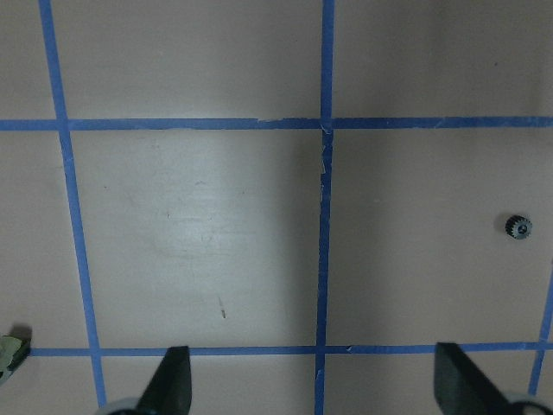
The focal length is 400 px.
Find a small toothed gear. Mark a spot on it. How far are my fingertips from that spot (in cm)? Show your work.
Where the fingertips would meet: at (309, 352), depth ≈ 16.0 cm
Small toothed gear: at (517, 226), depth ≈ 39.0 cm
Forward = object depth − fingertip depth = 39.0 − 16.0 = 23.0 cm
Right of the fingertips ≈ 22.0 cm
Down from the fingertips ≈ -4.0 cm
Straight-line distance = √(forward² + right² + down²) = √(23.0² + 22.0² + (-4.0)²) = 32.1 cm
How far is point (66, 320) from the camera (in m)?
0.42
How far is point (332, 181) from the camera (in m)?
0.38
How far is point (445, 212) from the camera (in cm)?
39.3
